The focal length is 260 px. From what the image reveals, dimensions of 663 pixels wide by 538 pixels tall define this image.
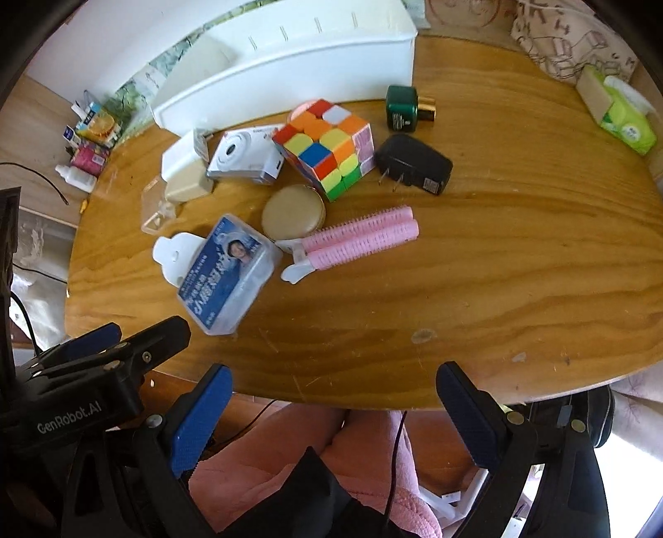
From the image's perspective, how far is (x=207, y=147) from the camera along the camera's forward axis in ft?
0.816

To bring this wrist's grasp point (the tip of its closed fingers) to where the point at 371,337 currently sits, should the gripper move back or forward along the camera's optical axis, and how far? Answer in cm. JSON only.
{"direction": "forward", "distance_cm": 5.3}

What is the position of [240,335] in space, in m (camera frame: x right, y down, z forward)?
(-0.081, 0.037, 0.206)

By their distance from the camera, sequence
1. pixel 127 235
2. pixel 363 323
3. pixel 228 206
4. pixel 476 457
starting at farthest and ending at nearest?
pixel 127 235 > pixel 228 206 > pixel 363 323 > pixel 476 457

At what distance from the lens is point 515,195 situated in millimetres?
166

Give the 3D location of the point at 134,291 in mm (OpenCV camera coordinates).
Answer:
(-254, -1, 252)

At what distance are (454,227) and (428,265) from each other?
0.125 ft

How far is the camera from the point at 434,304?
0.174 m

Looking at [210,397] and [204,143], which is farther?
[204,143]

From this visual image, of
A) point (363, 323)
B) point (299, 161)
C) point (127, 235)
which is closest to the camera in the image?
point (299, 161)

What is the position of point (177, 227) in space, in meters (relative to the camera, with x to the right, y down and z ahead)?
(-0.177, -0.073, 0.242)

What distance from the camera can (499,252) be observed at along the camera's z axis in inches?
6.55

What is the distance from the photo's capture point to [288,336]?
0.196 m

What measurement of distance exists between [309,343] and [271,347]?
3.3 cm

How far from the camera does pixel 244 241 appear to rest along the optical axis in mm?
178

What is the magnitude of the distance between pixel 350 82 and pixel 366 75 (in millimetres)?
19

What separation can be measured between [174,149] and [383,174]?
0.247m

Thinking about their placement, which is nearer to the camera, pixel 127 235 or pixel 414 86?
pixel 414 86

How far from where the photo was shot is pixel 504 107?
174 millimetres

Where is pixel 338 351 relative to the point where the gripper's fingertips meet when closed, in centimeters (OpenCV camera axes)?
(0.1, 0.7, 5.7)

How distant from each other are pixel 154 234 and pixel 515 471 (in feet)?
1.182

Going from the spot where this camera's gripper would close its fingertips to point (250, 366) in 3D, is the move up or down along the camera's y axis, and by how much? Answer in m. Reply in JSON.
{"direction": "down", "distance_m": 0.026}

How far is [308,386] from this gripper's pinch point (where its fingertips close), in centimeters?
7.3

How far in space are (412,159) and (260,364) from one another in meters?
0.201

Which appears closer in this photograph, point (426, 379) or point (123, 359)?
point (123, 359)

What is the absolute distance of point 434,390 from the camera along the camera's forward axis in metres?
0.167

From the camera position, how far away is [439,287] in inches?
6.89
